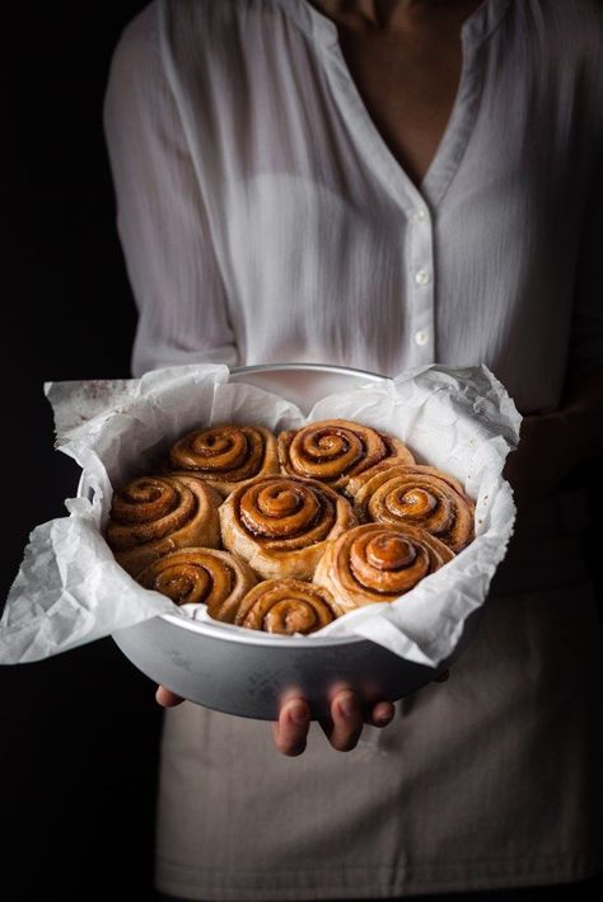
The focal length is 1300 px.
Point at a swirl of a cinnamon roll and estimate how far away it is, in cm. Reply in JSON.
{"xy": [378, 563], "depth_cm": 69.9}
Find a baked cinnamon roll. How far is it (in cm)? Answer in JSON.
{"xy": [283, 524], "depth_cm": 73.6}
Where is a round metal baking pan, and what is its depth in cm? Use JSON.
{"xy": [266, 656], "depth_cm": 65.1}
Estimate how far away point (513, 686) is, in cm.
91.7
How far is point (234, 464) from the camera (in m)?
0.80
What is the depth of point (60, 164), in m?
1.02
